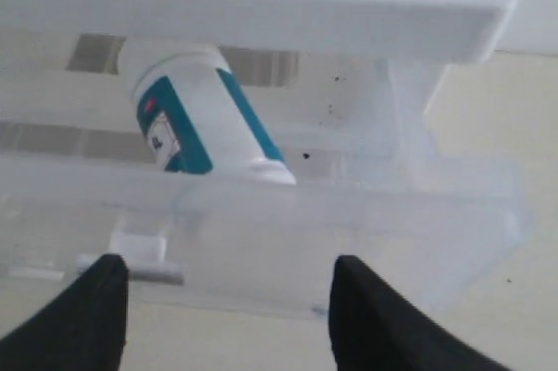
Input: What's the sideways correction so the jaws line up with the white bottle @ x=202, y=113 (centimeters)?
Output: 1.1cm left
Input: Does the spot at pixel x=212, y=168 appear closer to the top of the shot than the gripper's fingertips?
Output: yes
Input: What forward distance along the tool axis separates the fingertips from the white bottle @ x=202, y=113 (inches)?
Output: approx. 3.0in
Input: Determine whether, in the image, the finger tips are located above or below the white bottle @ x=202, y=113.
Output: below
